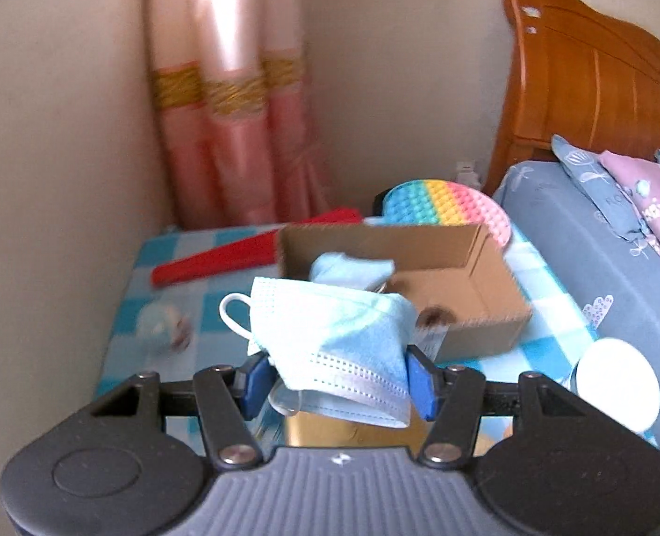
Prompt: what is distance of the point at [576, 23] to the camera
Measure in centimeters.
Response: 72.5 cm.

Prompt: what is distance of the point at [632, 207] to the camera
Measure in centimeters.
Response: 68.8 cm.

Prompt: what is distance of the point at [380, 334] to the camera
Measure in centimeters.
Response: 12.6 cm.

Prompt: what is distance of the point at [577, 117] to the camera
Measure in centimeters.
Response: 88.0 cm.

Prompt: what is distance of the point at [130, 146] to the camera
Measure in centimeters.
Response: 39.9 cm.

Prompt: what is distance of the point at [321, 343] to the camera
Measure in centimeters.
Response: 12.0 cm.

